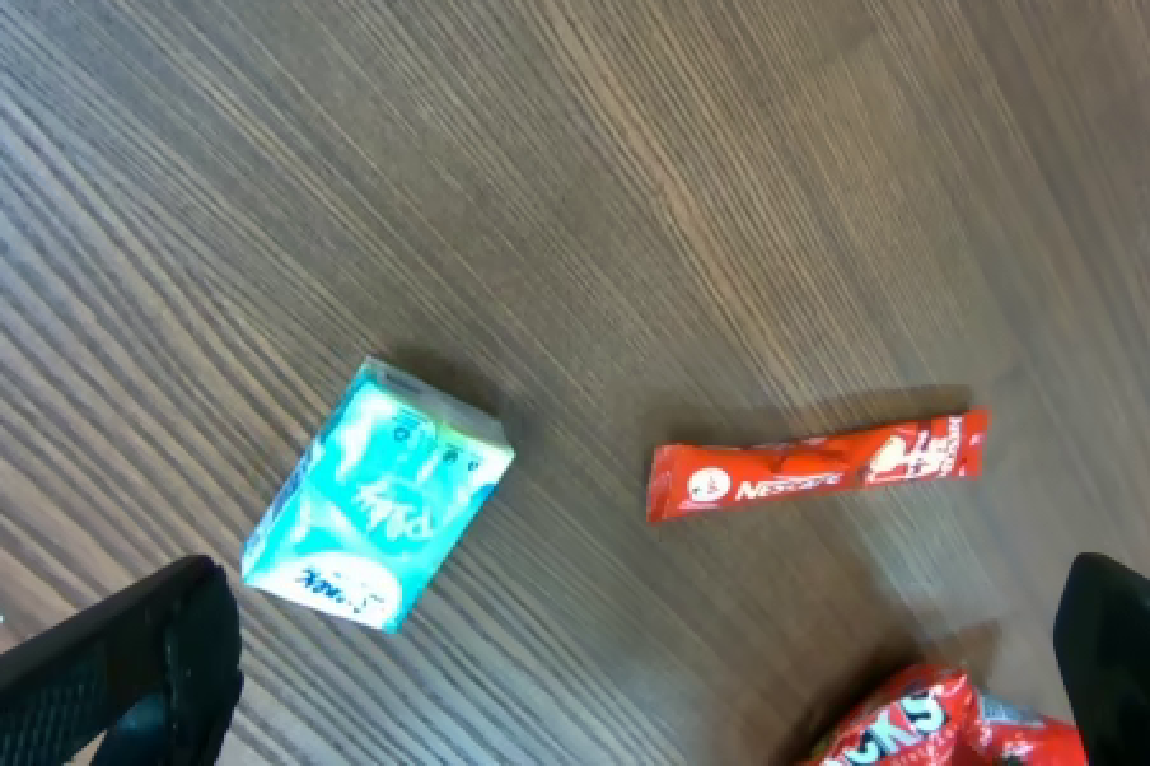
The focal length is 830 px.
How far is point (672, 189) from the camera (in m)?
0.277
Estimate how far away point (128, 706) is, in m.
0.077
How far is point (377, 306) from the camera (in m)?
0.255
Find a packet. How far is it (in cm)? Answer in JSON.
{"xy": [387, 487], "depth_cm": 24.4}
